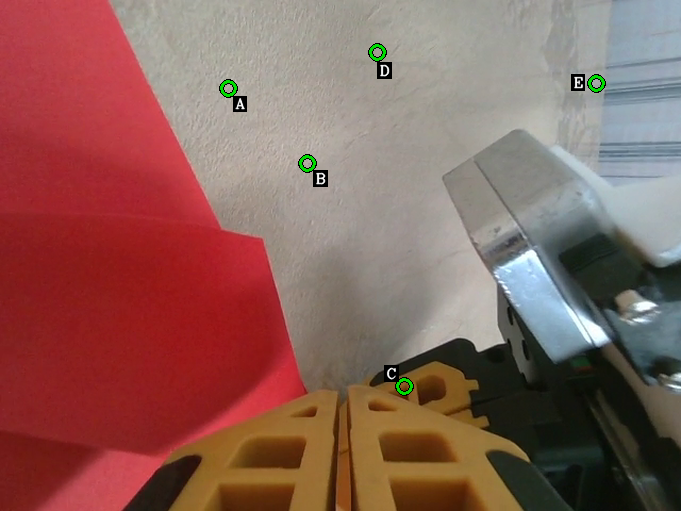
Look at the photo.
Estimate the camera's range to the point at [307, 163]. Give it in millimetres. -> 123
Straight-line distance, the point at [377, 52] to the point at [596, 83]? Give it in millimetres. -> 402
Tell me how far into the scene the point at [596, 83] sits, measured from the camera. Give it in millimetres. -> 429
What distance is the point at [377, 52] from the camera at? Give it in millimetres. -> 141
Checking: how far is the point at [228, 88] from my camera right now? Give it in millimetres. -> 99
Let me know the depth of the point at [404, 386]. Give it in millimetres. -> 137
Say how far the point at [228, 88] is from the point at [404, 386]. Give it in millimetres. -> 104
